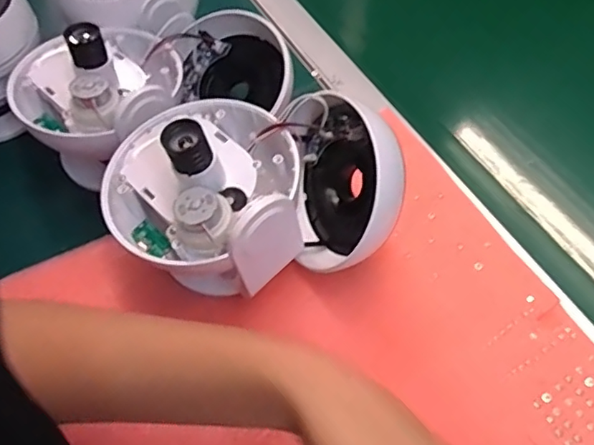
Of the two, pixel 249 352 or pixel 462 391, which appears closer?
pixel 249 352

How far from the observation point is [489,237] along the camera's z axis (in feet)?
1.313

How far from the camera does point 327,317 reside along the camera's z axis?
1.193 ft

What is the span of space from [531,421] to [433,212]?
0.159 meters

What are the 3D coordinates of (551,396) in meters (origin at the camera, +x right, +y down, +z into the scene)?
(0.160, 0.109, 0.337)

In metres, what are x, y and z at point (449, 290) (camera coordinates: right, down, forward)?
(0.108, 0.048, 0.379)

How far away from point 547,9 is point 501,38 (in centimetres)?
12.7

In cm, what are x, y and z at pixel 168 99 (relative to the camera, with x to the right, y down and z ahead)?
(-8.7, -8.5, 37.8)

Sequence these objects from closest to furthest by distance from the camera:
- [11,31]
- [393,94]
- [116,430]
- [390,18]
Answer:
[116,430] < [11,31] < [390,18] < [393,94]

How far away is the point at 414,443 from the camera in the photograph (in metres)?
0.205

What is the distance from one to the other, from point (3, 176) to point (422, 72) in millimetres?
1151

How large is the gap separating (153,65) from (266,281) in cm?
20.1

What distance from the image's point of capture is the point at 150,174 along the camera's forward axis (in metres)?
0.364

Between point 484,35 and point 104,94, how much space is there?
1225mm

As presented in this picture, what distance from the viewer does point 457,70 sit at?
55.30 inches

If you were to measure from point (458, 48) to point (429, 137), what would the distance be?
10.35 inches

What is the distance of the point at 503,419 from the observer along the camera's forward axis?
0.331 meters

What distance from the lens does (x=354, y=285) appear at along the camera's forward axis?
0.378 meters

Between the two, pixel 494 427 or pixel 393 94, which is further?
pixel 393 94

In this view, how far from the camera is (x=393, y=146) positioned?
333 mm

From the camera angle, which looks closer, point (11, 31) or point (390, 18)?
point (11, 31)

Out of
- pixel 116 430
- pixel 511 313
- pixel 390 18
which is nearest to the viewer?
pixel 116 430

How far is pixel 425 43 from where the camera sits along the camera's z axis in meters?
1.352
